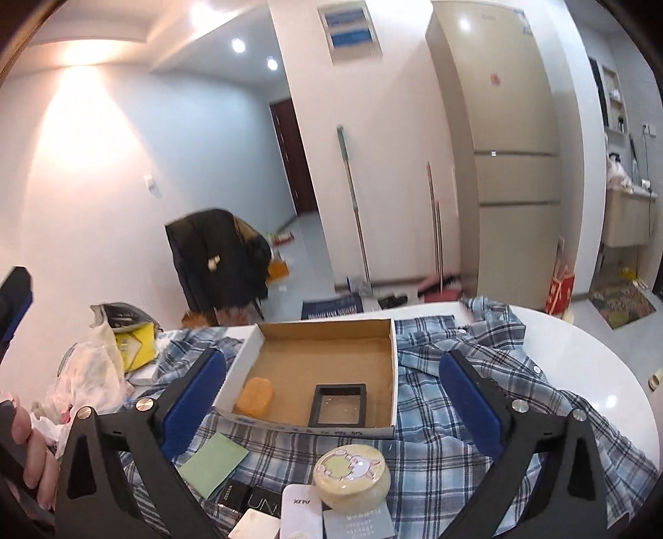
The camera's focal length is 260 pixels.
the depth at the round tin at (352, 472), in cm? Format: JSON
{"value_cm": 18}
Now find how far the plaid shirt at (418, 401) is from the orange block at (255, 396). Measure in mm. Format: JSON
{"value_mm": 224}
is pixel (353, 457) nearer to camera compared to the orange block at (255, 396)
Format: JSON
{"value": true}
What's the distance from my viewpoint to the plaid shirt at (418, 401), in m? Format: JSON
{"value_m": 0.28}
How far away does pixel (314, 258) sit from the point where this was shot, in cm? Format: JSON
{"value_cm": 271}
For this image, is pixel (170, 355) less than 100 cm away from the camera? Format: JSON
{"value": true}
